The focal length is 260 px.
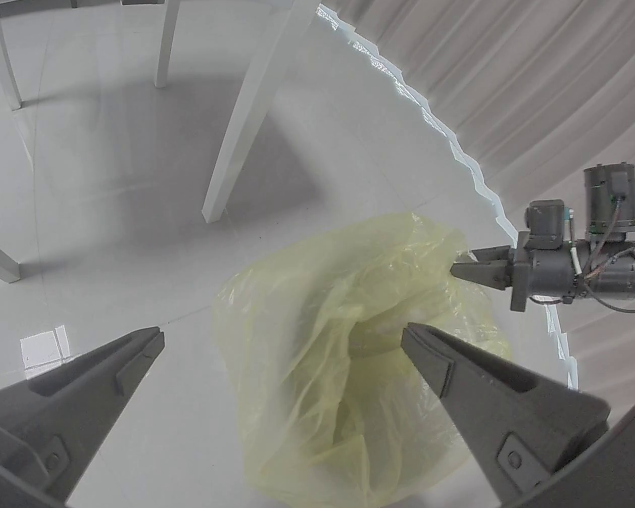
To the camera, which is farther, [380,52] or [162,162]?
[380,52]

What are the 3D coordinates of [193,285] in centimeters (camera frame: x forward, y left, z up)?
(37.5, 18.7, -5.3)

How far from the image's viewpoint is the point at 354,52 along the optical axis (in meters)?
1.099

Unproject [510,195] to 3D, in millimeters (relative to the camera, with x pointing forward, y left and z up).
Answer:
(1055, -897, 228)

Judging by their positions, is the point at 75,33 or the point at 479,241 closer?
the point at 75,33

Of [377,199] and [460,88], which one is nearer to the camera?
[377,199]

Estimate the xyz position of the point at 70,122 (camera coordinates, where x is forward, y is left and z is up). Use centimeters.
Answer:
(32.0, 47.2, 23.4)

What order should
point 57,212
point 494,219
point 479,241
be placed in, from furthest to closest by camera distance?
point 494,219, point 479,241, point 57,212

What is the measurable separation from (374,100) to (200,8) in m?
0.792

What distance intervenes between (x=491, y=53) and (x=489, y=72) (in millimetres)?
85

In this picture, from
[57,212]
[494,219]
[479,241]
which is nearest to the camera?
[57,212]

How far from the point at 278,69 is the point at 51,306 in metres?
0.417

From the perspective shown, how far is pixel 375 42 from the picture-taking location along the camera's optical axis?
1.159 metres

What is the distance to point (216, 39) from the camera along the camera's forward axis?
2.020 feet

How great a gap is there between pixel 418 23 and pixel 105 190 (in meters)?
1.494

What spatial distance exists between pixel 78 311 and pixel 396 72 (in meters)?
1.578

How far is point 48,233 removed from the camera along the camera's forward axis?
0.881 feet

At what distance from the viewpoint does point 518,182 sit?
100.8 cm

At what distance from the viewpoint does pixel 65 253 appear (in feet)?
0.917

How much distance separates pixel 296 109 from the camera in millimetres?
658

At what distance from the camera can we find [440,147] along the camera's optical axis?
106.2 cm

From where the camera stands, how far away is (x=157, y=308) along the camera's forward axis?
1.102 ft

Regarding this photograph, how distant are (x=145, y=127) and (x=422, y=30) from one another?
1360 mm
